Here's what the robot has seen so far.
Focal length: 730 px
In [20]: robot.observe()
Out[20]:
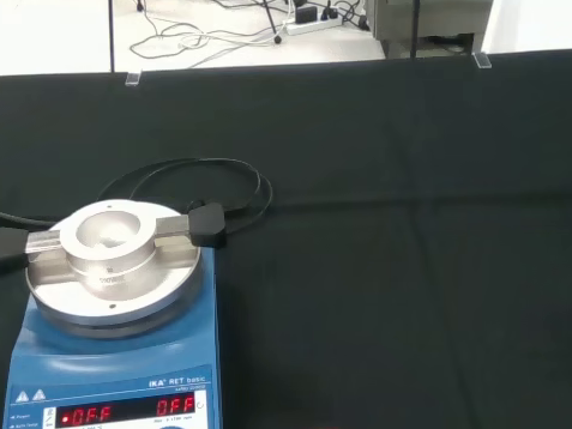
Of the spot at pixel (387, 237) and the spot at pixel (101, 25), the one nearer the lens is the spot at pixel (387, 237).
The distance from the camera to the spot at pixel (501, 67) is 1.03 metres.
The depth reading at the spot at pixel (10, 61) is 2.64 metres.
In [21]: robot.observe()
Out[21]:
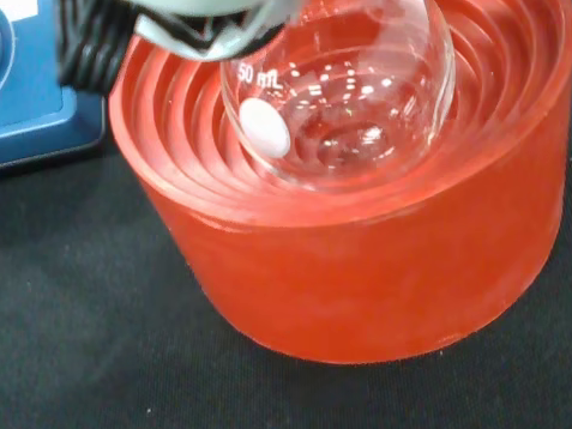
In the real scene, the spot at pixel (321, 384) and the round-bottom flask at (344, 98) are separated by 0.06 metres, point to point.
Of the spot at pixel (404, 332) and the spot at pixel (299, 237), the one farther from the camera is the spot at pixel (404, 332).
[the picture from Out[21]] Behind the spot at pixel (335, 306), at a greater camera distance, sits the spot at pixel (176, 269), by 0.05 metres.
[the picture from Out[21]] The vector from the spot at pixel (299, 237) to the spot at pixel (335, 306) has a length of 0.02 metres.
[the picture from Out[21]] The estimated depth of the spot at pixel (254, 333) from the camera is 0.16 metres.
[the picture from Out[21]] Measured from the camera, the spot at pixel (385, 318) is 0.14 metres away.
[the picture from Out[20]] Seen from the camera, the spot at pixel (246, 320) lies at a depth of 0.67 metres.
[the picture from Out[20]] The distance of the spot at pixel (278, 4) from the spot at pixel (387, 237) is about 2.39 metres.
